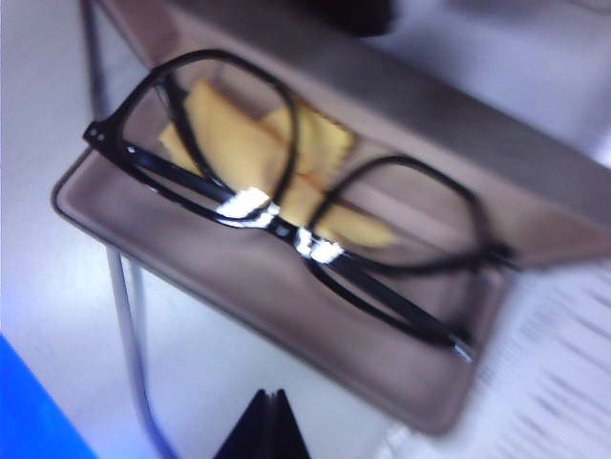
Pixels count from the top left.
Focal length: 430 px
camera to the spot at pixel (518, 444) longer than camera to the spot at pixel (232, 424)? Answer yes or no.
No

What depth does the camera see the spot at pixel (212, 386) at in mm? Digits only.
200

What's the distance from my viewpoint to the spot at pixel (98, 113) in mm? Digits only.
196

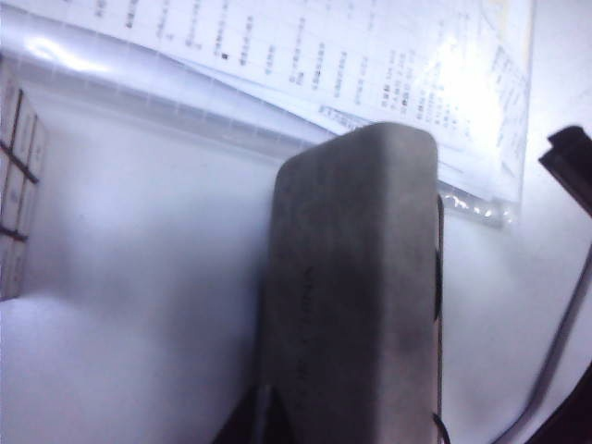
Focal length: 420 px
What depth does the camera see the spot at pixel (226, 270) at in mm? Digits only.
163

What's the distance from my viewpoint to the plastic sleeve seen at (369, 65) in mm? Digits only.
189

